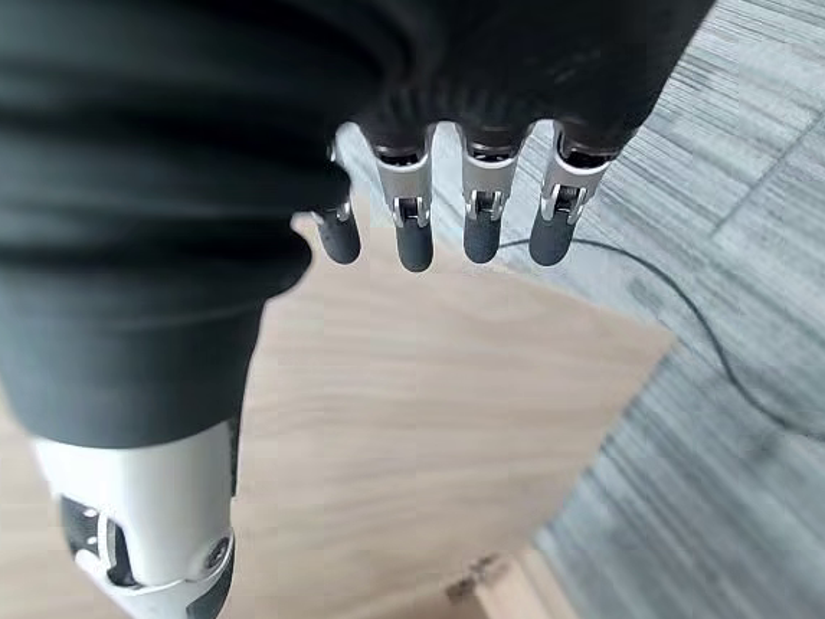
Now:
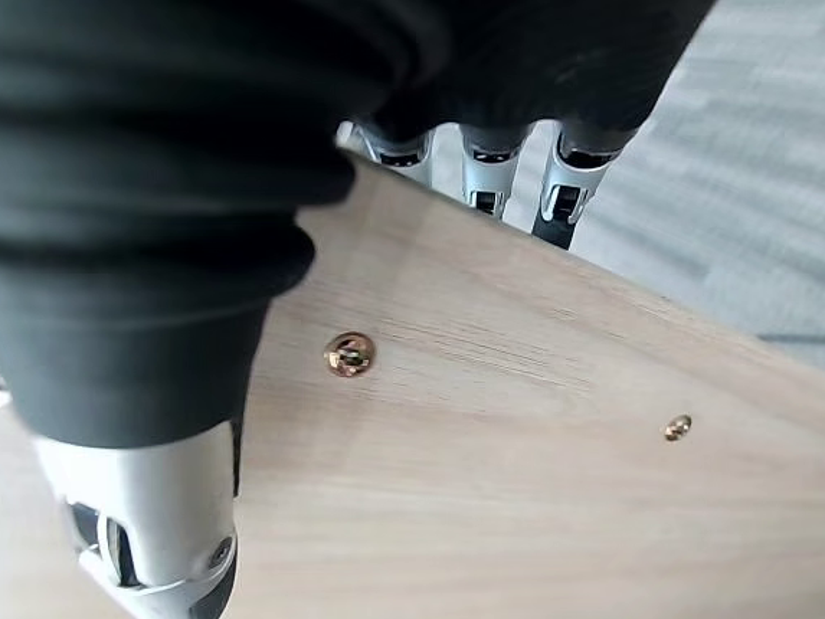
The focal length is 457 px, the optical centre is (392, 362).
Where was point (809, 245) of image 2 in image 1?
hidden
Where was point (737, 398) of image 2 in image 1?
hidden
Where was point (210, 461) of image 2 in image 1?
on the gripper
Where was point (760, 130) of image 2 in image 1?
hidden
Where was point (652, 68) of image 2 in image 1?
on the gripper
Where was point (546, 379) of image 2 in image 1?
hidden
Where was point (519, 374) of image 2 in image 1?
hidden
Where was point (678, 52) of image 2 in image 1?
on the gripper
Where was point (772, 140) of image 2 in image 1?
hidden
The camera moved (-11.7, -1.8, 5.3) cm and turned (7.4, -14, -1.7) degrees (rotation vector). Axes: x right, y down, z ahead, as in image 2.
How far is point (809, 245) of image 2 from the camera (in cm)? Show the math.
Same point in image 1: hidden, so can't triangulate
Depth by eye ≈ 67.5 cm
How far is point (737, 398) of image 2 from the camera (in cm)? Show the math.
Same point in image 1: hidden, so can't triangulate
Depth by eye ≈ 16.1 cm
